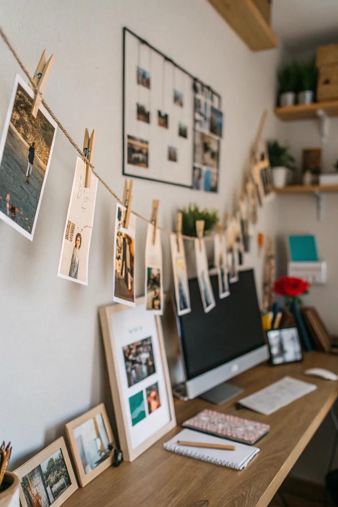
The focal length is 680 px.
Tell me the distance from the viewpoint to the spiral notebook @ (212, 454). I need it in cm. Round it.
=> Approx. 156 cm
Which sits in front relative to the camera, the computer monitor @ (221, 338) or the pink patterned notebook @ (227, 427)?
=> The pink patterned notebook
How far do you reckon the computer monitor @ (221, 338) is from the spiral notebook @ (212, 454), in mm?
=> Approx. 466 mm
